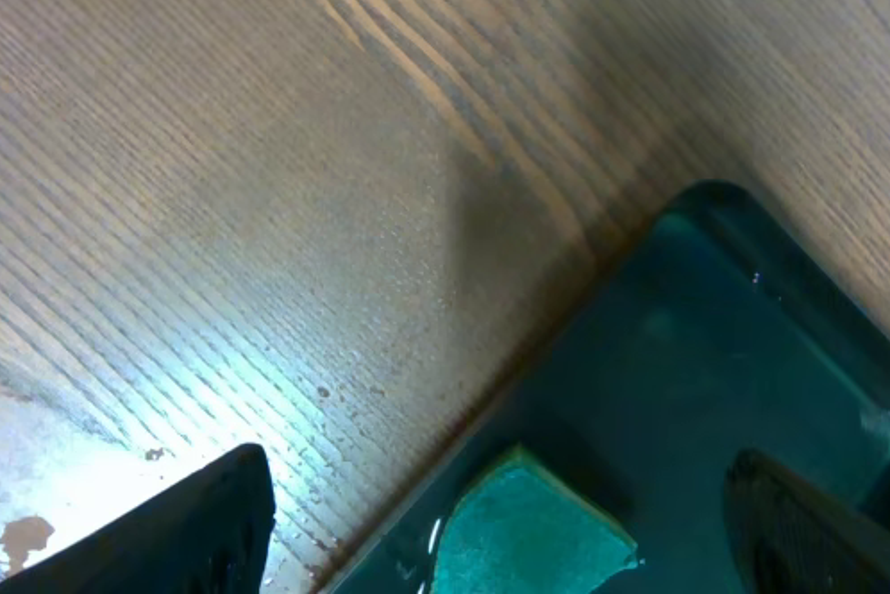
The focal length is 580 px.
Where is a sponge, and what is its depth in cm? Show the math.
Location: (533, 541)
Endpoints: (449, 520), (612, 520)
Size in pixels = 612 - 449 = 163 px
Actual size ≈ 6.5 cm
Depth = focal length × actual size / size in pixels = 580 × 6.5 / 163 = 23.1 cm
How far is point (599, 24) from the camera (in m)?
0.267
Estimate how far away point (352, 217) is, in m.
0.246
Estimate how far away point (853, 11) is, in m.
0.290
